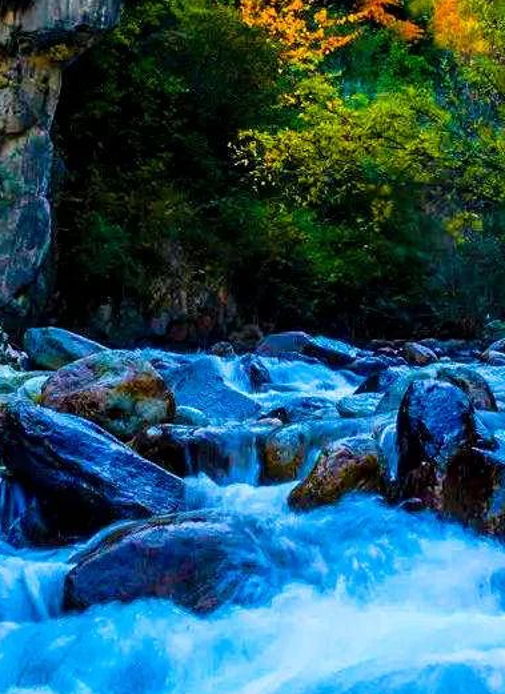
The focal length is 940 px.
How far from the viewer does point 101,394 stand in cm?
799

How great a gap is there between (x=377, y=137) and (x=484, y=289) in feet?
44.5

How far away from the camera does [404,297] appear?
21.1 metres

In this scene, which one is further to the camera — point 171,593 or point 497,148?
point 497,148

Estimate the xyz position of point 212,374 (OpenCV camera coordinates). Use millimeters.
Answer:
(-419, 297, 9983)

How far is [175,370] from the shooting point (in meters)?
10.3

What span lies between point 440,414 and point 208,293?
43.6ft

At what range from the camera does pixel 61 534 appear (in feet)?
19.1

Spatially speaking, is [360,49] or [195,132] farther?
[360,49]

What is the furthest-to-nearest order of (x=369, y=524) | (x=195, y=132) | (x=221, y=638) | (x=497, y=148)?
(x=195, y=132) → (x=497, y=148) → (x=369, y=524) → (x=221, y=638)

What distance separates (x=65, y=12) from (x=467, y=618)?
511 inches

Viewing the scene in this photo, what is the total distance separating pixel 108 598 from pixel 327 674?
1.28m

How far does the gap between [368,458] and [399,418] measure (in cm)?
34

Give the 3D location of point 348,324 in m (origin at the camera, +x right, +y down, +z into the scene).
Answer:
(2.17, -0.51, 21.24)

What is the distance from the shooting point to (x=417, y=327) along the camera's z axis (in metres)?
21.3

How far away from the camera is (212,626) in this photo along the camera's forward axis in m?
4.55

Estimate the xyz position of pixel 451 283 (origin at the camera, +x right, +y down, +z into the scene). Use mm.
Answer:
(4375, -1409, 20560)

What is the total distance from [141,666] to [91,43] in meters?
13.4

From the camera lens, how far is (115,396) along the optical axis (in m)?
8.03

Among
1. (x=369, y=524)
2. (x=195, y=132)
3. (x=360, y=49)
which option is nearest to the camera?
(x=369, y=524)

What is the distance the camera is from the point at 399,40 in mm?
29633

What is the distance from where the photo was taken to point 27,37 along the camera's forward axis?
1492 cm
